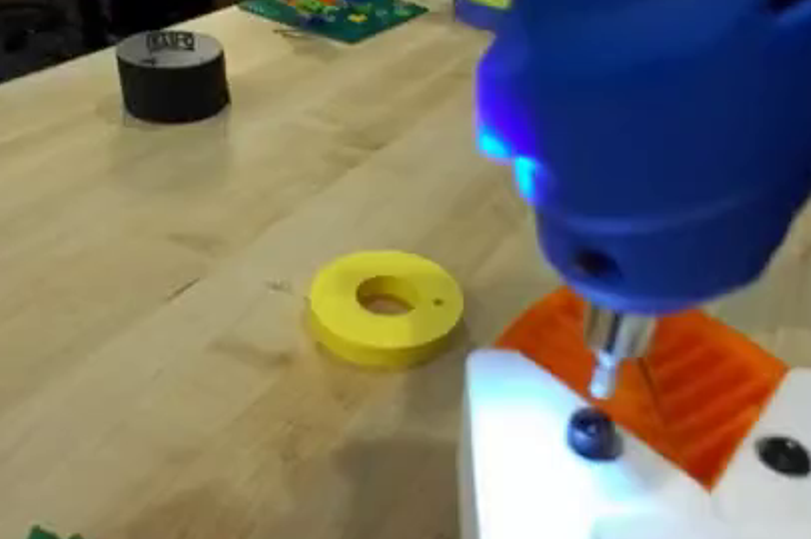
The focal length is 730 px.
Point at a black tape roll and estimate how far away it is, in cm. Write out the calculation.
Location: (170, 62)
Endpoints: (122, 83), (225, 68)
Size in the image = sqrt((225 - 122)^2 + (83 - 68)^2) = 104 px
Physical size: about 8.1 cm
Distance from the camera = focal length * physical size / size in the image = 730 * 8.1 / 104 = 56.9 cm
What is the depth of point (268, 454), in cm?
34.3
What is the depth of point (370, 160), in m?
0.582
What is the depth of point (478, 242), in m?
0.506
